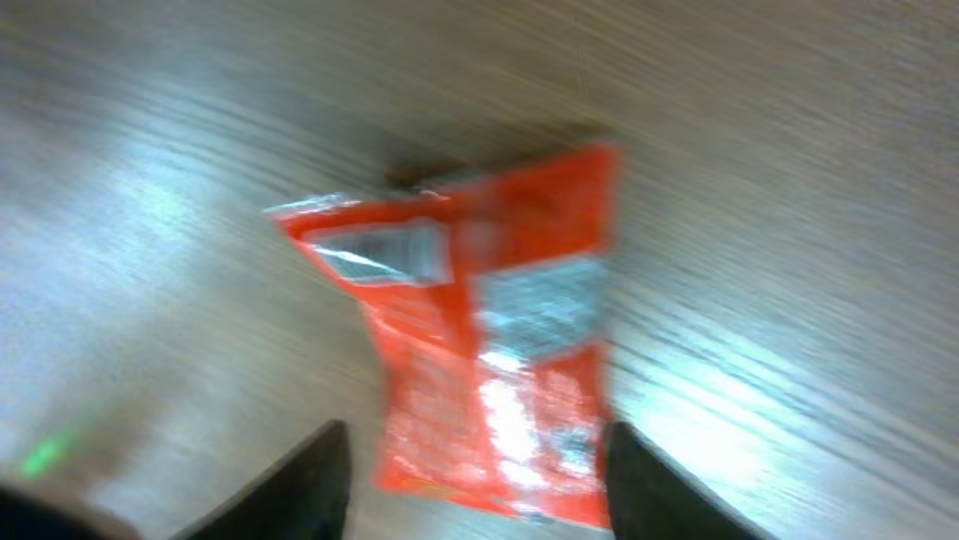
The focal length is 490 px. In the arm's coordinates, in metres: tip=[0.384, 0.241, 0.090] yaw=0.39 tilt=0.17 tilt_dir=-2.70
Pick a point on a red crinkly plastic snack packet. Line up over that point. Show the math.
Red crinkly plastic snack packet: at (468, 261)
Spot straight below the gripper: (513, 281)
Error right in the image ≈ -0.015 m
Error up in the image ≈ 0.006 m
Image right, in the arm's axes = (cos(yaw), sin(yaw)) = (cos(0.39), sin(0.39)) = (0.925, 0.380)
Image up, in the arm's axes = (-sin(yaw), cos(yaw)) = (-0.380, 0.925)
Move = error right × image right + error up × image up = -0.015 × (0.925, 0.380) + 0.006 × (-0.380, 0.925) = (-0.016, 0.000) m
Goal = tip + move = (0.384, 0.241) + (-0.016, 0.000) = (0.368, 0.241) m
Length of the move = √((-0.016)² + 0.000²) = 0.016 m
Lined up before moving (within 0.02 m)? 0.016 < 0.02, so yes
